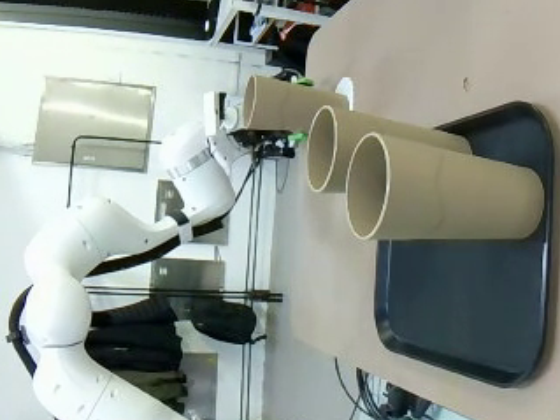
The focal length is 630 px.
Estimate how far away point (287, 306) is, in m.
4.193
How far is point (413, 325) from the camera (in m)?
0.759
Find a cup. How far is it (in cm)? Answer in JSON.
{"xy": [411, 192], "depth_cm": 47.9}
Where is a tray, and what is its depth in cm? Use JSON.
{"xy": [462, 306], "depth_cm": 65.8}
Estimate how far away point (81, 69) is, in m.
3.870
